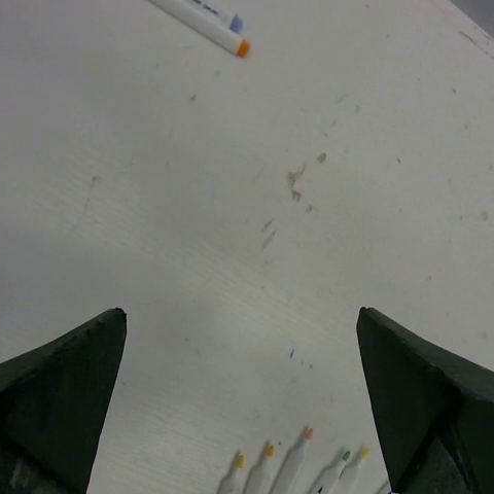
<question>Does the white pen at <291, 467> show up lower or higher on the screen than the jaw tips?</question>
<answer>lower</answer>
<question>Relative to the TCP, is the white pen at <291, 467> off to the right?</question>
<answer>yes</answer>
